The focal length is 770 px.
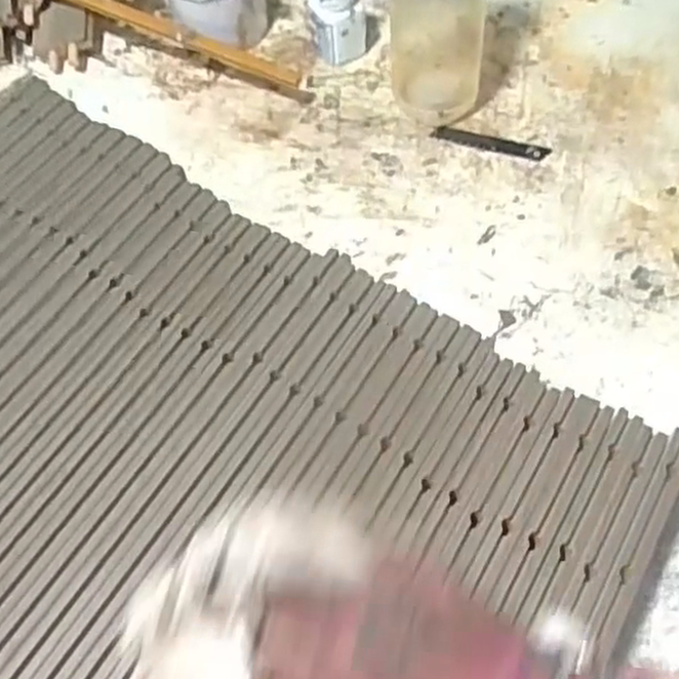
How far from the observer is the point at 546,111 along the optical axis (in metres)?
0.66

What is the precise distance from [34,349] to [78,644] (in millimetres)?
179

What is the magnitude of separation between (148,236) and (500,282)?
0.25 metres

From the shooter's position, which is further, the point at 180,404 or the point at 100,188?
the point at 100,188

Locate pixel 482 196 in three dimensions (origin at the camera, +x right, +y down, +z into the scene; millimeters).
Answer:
(115, -114, 611)

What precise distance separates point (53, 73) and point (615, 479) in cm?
59.4

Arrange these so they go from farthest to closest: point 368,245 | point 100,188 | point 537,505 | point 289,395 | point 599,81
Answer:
point 599,81 → point 368,245 → point 100,188 → point 289,395 → point 537,505

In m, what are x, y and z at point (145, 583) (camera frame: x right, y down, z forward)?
(-0.097, 0.123, 0.398)

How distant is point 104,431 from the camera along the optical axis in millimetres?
448

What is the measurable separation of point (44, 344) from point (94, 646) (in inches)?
7.29

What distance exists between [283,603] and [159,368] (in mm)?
169

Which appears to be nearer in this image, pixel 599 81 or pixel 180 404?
pixel 180 404

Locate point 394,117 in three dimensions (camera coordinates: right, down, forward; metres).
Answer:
(0.049, -0.191, 0.665)

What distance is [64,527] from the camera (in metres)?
0.42

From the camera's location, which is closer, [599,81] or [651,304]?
[651,304]

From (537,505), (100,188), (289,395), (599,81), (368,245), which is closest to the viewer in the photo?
(537,505)

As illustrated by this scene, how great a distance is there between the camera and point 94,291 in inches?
19.65

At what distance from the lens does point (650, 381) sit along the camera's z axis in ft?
1.68

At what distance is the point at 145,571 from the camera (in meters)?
0.40

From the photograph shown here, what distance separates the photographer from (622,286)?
0.56 meters

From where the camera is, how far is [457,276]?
0.57m

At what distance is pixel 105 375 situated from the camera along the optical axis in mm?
467

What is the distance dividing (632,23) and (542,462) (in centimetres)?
49.9
